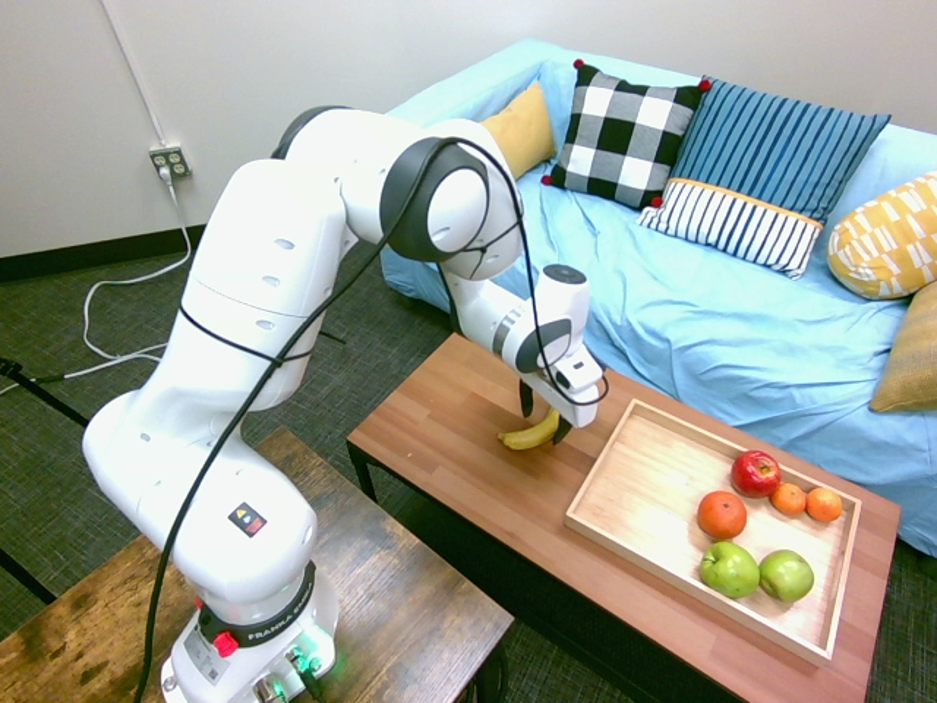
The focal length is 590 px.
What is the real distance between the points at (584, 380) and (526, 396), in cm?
18.9
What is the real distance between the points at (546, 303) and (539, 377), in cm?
20.5
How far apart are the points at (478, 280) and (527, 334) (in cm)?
16.9
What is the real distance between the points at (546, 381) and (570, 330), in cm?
16.9
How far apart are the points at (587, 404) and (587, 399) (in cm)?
1.1
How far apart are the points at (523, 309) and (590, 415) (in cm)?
23.6
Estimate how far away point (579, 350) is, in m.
0.960
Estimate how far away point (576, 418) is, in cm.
97.9
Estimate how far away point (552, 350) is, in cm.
85.7
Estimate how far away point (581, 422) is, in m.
0.976
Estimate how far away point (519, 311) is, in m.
0.865
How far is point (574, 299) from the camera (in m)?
0.877
